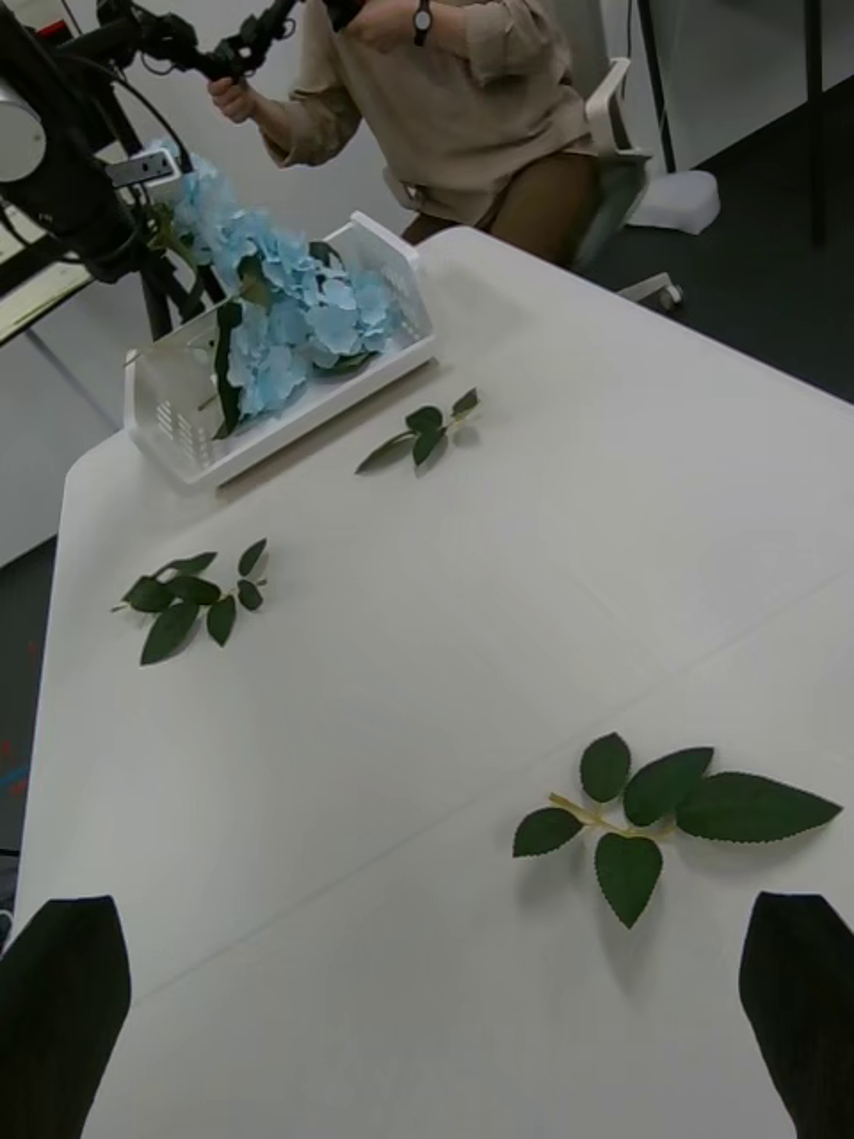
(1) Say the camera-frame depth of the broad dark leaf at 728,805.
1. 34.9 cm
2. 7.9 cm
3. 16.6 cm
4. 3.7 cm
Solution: 1
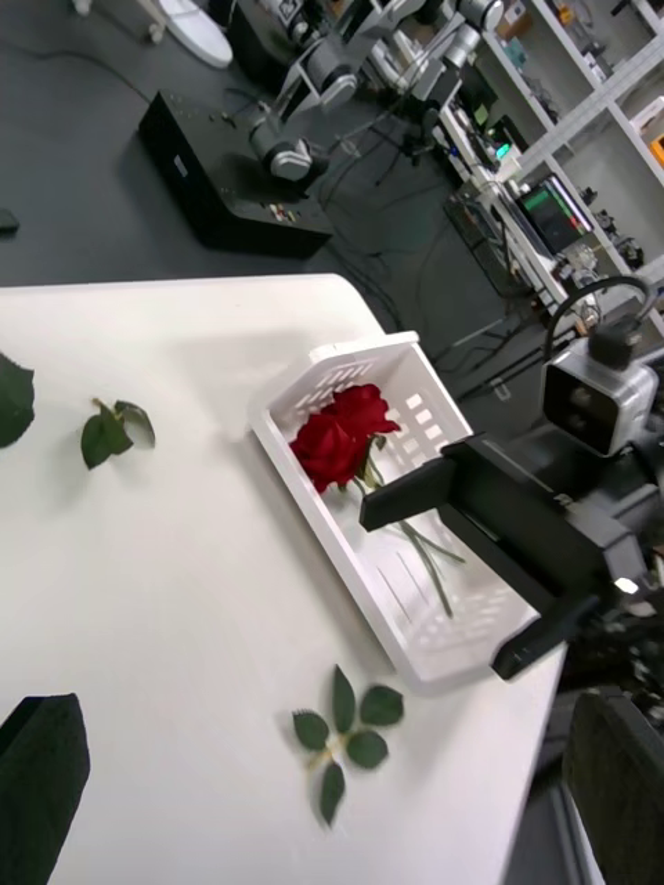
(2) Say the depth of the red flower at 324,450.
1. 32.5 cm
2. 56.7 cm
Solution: 2
